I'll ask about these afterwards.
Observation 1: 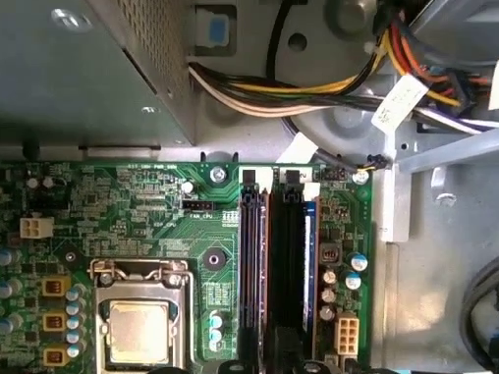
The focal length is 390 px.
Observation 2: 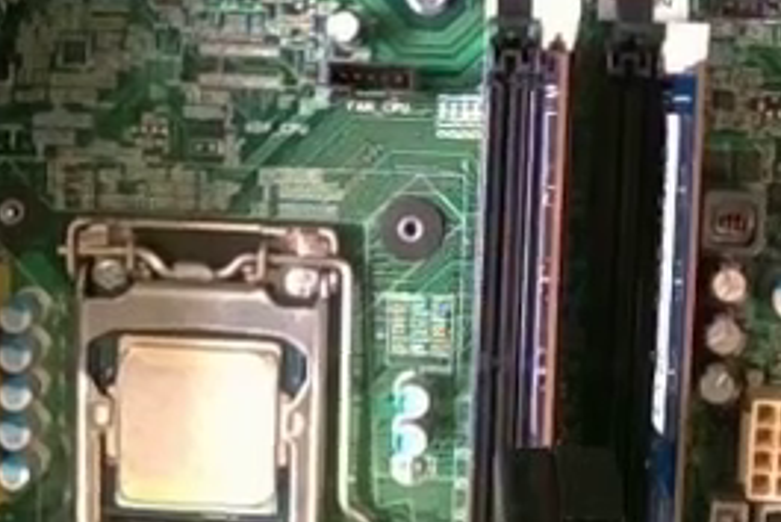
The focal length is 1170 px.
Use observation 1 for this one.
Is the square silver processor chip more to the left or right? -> left
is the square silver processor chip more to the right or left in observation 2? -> left
